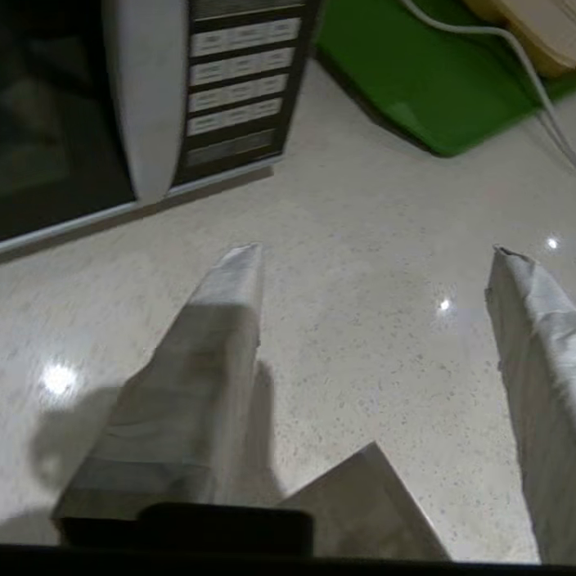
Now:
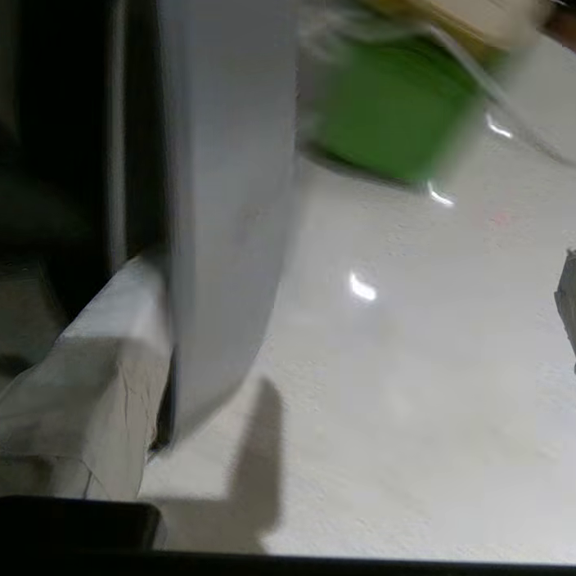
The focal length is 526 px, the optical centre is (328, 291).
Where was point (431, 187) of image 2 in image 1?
[459, 159]
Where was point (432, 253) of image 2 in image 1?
[435, 204]
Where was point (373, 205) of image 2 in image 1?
[404, 157]
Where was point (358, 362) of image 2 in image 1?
[338, 253]
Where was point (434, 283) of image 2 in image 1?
[424, 225]
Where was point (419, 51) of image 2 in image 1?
[498, 54]
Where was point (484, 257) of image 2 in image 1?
[477, 222]
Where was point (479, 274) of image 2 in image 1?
[466, 232]
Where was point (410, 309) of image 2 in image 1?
[396, 235]
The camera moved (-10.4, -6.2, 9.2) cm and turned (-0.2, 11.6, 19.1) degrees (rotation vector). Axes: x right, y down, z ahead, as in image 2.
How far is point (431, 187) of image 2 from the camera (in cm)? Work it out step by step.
Match in image 1: (459, 159)
Lens distortion: small
Without the rotation = (459, 159) rotated by (0.2, -11.6, -19.1) degrees = (303, 142)
Parallax in x = 303 - 431 = -128 px
Pixels from centre = 303 - 328 = -25 px
Depth = (focal length × move right - pixels from centre × move ahead) / parallax = (526 × (-10.4) - (-25) × 9.2) / (-128) = (-5470.4 - (-230)) / (-128) = -5240.4 / (-128) = 40.9 cm
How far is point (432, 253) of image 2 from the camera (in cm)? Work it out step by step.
Match in image 1: (435, 204)
Lens distortion: small
Without the rotation = (435, 204) rotated by (0.2, -11.6, -19.1) degrees = (295, 191)
Parallax in x = 295 - 432 = -137 px
Pixels from centre = 295 - 328 = -33 px
Depth = (focal length × move right - pixels from centre × move ahead) / parallax = (526 × (-10.4) - (-33) × 9.2) / (-137) = (-5470.4 - (-303.6)) / (-137) = -5166.8 / (-137) = 37.7 cm
